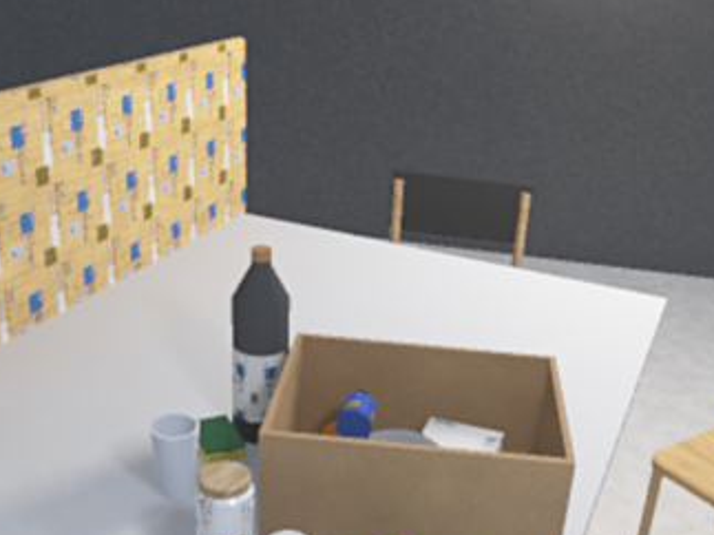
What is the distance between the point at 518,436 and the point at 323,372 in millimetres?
326

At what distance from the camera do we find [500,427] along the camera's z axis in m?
1.473

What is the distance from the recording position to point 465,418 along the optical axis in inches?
58.03

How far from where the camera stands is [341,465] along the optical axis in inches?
46.76

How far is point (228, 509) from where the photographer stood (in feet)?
3.653

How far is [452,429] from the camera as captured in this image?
1386 millimetres

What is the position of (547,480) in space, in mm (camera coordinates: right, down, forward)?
(241, 271, 1165)

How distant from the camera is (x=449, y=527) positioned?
120.6 cm

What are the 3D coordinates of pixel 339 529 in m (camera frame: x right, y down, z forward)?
(-0.022, 0.348, 1.225)

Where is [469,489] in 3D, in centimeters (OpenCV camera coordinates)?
(14.5, 28.6, 118.1)

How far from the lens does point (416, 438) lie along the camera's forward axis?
53.07 inches

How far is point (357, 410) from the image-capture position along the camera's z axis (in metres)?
1.323

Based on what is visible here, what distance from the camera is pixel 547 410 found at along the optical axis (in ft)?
4.558
